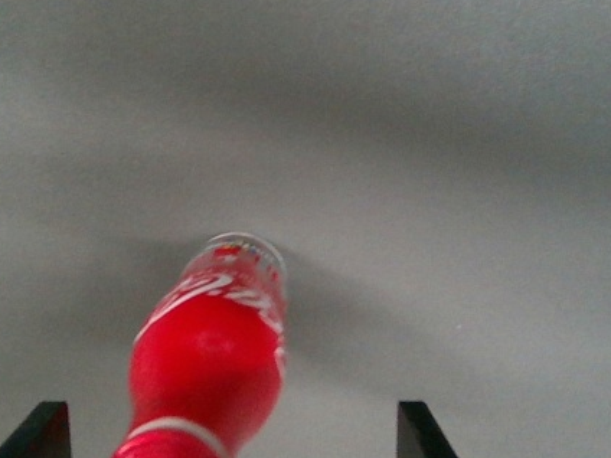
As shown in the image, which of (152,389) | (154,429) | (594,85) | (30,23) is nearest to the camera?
(154,429)

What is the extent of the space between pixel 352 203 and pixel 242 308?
0.14 m

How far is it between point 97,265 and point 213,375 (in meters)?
0.17

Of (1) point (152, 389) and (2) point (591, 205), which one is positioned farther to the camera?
(2) point (591, 205)

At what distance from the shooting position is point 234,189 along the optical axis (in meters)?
0.28

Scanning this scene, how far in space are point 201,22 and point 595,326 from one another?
25.5 cm

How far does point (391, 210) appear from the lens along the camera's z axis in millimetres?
285

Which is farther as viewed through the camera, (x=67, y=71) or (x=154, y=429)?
(x=67, y=71)

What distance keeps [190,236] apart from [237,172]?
0.04m

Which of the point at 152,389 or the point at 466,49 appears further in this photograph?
the point at 466,49

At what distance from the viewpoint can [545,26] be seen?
0.27 m

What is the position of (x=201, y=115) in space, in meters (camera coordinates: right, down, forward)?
(-0.052, -0.056, 0.271)

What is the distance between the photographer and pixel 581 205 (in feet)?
0.95

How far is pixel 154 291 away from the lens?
28.6cm

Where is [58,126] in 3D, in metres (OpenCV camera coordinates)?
(-0.124, -0.052, 0.268)

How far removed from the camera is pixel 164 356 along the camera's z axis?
5.68 inches

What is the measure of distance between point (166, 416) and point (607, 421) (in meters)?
0.28

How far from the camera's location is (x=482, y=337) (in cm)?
30.0

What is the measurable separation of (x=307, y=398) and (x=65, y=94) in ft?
0.66

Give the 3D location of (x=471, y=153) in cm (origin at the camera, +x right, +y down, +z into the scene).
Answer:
(8.2, -3.8, 28.2)

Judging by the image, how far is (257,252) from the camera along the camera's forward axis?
249 millimetres

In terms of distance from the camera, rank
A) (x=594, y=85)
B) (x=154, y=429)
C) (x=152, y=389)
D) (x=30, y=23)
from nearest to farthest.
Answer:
(x=154, y=429) → (x=152, y=389) → (x=30, y=23) → (x=594, y=85)

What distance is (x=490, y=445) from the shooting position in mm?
311
